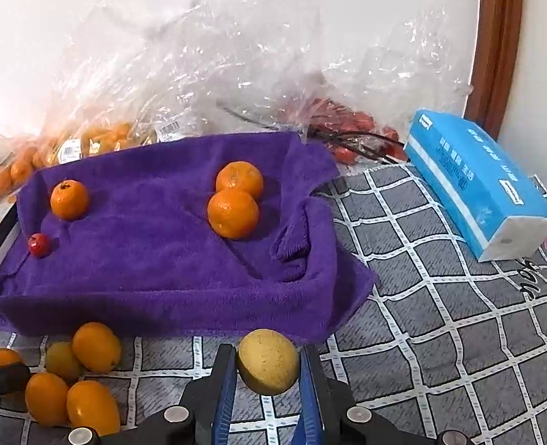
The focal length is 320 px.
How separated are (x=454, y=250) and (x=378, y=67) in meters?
0.27

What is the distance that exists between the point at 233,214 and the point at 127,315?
4.06 inches

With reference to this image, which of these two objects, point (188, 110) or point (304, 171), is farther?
point (188, 110)

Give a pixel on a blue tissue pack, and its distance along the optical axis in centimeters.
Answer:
(478, 180), 21.4 centimeters

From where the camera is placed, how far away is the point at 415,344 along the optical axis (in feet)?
0.55

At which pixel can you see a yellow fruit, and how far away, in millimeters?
(268, 361), 98 millimeters

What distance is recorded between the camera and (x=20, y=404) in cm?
14.3

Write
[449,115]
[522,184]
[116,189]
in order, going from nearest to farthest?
[522,184]
[449,115]
[116,189]

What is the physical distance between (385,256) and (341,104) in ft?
0.79

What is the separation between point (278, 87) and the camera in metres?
0.31

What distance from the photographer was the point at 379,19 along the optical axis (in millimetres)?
390

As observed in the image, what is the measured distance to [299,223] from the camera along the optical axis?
220 mm

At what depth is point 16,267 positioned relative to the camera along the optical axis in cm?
23.9

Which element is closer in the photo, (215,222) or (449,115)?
(215,222)

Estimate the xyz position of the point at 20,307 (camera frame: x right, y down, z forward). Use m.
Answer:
(-0.188, 0.054, 0.173)

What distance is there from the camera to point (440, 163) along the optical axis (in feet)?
0.86

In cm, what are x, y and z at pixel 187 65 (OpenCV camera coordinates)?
(-9.6, -18.4, 32.4)

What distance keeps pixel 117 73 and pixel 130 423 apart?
40.7 cm

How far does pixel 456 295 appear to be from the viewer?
193 mm
